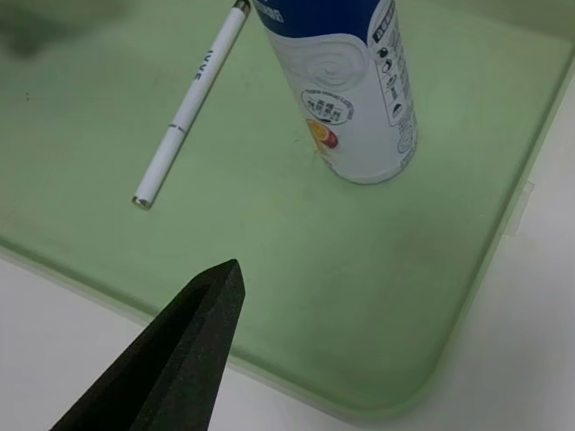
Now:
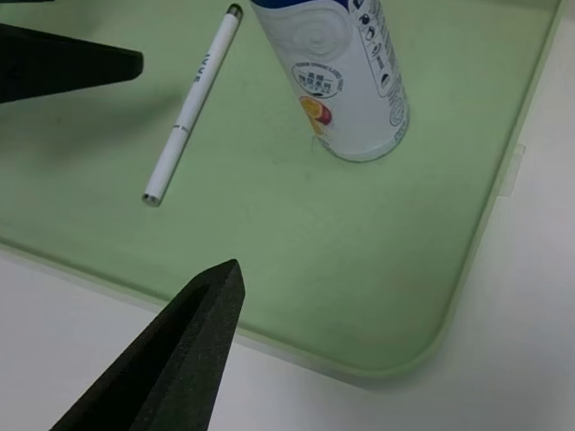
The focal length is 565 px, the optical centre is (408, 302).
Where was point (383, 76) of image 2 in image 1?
[396, 106]
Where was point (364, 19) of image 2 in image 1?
[382, 52]
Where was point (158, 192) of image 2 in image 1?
[148, 196]
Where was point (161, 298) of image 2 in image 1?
[147, 312]
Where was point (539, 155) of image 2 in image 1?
[548, 195]
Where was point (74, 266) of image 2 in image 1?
[55, 266]
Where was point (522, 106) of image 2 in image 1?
[534, 141]
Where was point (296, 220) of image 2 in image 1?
[292, 240]
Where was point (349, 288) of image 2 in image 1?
[342, 317]
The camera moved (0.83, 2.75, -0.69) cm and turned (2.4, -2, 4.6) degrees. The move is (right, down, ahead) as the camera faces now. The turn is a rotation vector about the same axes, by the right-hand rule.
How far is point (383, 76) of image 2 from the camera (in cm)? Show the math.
Same point in image 1: (396, 106)
Lens distortion: small
Corrected for the turn = (396, 106) rotated by (-2.4, 2, -4.6) degrees = (401, 133)
Shift in y = 133 − 76 = 57 px
Pixels from centre = 133 − 302 = -169 px
Depth = (focal length × move down − pixels from centre × move ahead) ÷ shift = (565 × 2.75 − (-169) × (-0.69)) ÷ 57 = (1553.75 − 116.61) ÷ 57 = 1437.14 ÷ 57 = 25.2 cm
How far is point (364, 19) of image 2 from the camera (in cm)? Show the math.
Same point in image 1: (382, 52)
Lens distortion: small
Corrected for the turn = (382, 52) rotated by (-2.4, 2, -4.6) degrees = (383, 82)
Shift in y = 82 − 19 = 63 px
Pixels from centre = 82 − 302 = -220 px
Depth = (focal length × move down − pixels from centre × move ahead) ÷ shift = (565 × 2.75 − (-220) × (-0.69)) ÷ 63 = (1553.75 − 151.8) ÷ 63 = 1401.95 ÷ 63 = 22.3 cm
